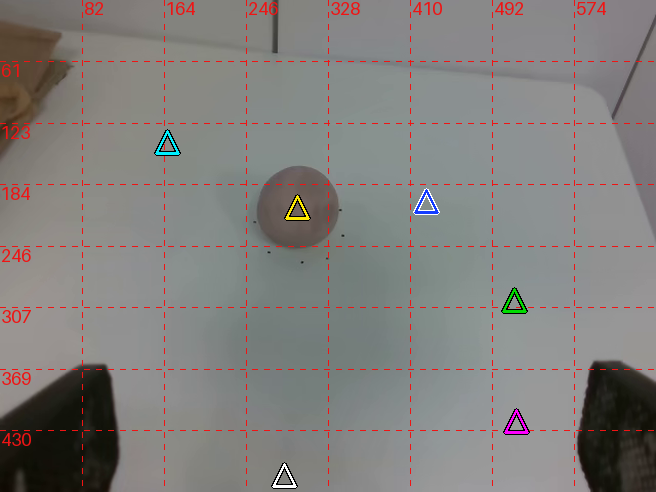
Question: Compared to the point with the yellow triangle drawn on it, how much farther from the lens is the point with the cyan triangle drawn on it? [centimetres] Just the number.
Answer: 11.7

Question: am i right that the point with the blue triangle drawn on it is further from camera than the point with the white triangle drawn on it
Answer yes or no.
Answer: yes

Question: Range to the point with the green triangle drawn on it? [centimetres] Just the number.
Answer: 47.6

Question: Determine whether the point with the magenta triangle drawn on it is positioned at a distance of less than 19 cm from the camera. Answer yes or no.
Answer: no

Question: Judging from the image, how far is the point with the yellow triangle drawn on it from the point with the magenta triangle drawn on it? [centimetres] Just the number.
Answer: 21.0

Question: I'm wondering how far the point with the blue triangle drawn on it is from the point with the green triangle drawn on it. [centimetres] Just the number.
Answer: 11.9

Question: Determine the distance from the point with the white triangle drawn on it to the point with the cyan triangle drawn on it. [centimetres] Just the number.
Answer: 33.0

